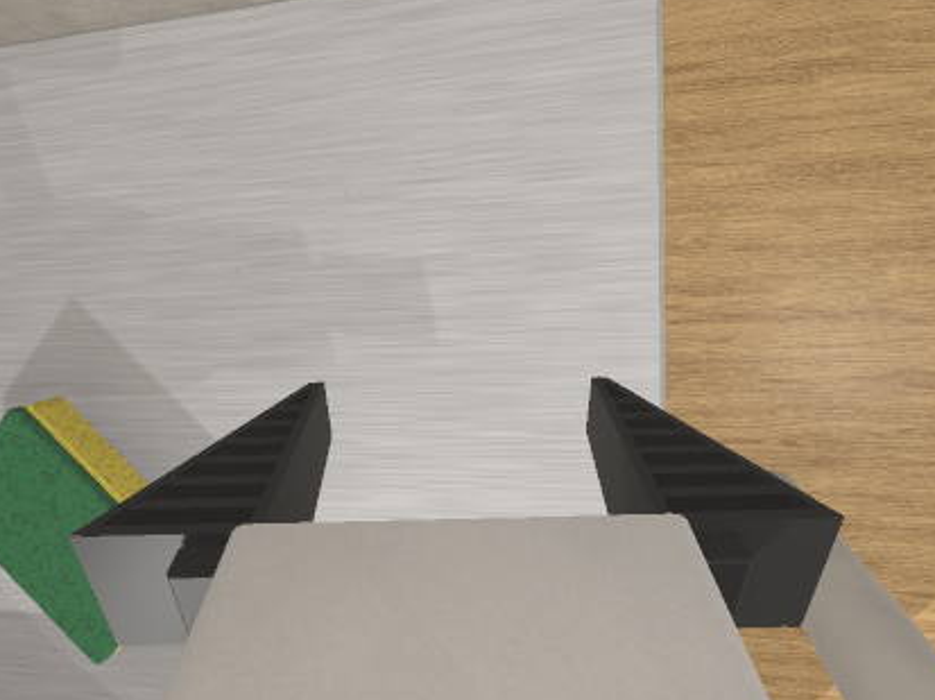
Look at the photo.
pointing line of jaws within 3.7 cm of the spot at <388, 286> yes
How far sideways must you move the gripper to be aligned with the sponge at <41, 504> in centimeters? left: 16.6 cm
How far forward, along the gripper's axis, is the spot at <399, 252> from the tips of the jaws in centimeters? approximately 9.4 cm
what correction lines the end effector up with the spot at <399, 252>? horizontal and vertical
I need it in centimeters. left: 2.1 cm / up: 0.4 cm
